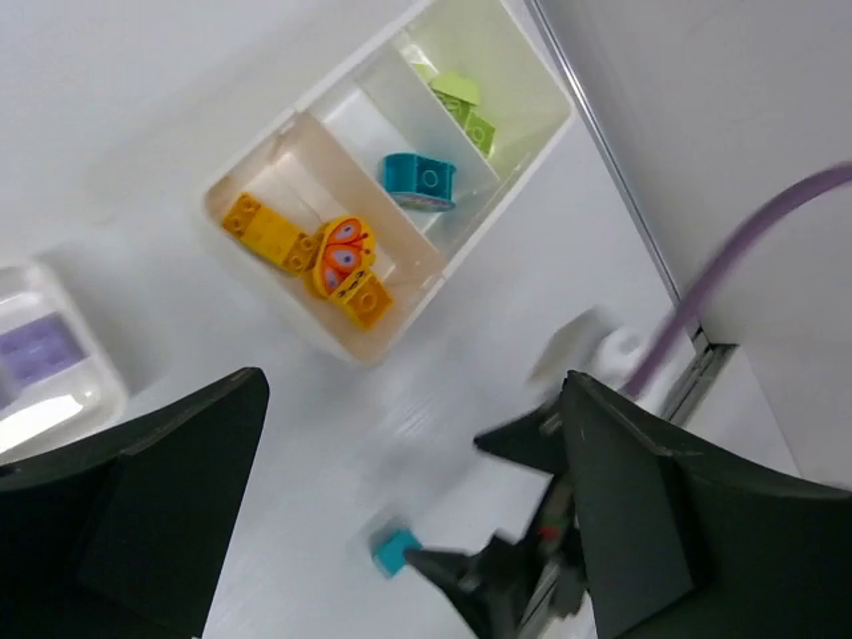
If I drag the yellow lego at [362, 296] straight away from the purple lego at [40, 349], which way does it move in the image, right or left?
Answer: right
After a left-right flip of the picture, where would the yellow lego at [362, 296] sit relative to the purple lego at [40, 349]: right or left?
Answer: left
